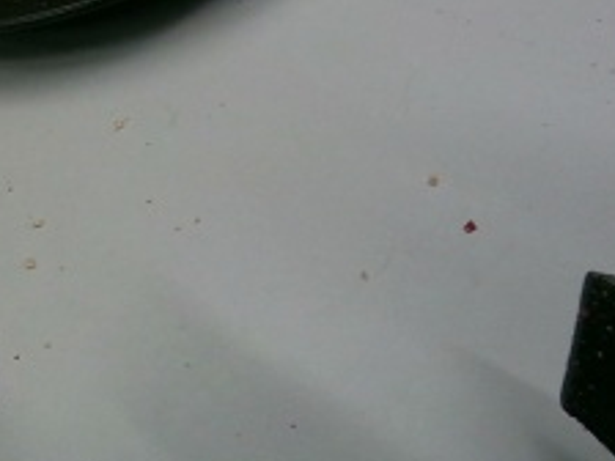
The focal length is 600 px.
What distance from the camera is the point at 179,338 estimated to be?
128mm

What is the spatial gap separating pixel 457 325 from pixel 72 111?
0.13 metres

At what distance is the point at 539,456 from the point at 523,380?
0.046 ft

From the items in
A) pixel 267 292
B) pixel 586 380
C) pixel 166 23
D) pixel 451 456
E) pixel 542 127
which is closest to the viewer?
pixel 586 380

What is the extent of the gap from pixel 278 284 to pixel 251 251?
11mm

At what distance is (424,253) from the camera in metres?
0.14

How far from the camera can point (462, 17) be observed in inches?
7.30

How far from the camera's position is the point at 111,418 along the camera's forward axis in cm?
11.9

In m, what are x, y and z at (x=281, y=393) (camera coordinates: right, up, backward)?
(-0.006, -0.033, -0.120)

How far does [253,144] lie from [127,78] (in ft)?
0.18

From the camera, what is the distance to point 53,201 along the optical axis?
0.16 meters

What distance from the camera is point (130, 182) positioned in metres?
0.16

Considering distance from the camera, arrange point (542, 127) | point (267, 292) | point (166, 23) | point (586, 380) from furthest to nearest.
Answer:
1. point (166, 23)
2. point (542, 127)
3. point (267, 292)
4. point (586, 380)

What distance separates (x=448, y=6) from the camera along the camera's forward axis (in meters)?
0.19

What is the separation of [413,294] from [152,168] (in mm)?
78

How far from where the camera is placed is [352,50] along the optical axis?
181 millimetres

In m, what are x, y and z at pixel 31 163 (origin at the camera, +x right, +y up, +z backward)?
(-0.081, 0.020, -0.166)

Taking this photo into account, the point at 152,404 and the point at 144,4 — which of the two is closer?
the point at 152,404

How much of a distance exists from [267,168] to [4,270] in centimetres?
7.3

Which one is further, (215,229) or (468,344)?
(215,229)

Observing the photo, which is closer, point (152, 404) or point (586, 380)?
point (586, 380)

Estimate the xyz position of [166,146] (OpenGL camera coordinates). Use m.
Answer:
(-0.040, 0.024, -0.165)

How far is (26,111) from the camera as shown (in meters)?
0.18
